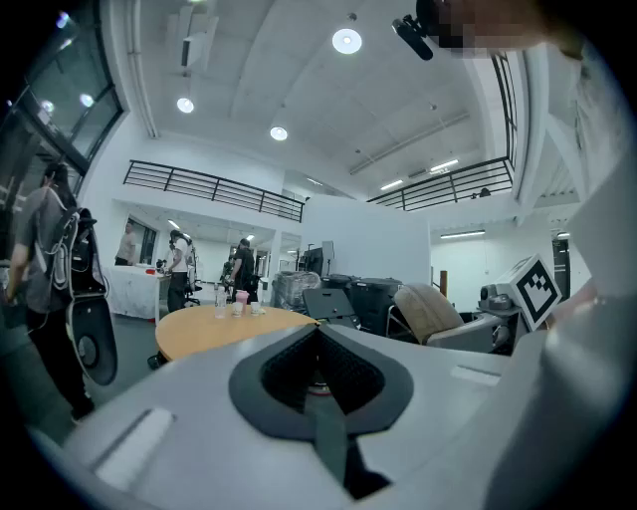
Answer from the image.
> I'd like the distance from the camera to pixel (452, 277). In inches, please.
139.9 in from the camera.
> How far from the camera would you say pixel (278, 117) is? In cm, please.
425.9 cm.
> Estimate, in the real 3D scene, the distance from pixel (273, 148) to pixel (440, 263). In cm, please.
Close to 698.8 cm.
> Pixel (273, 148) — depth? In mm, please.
Close to 4873 mm.
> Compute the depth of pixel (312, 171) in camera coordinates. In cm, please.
About 595.8 cm.
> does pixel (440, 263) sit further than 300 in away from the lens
no
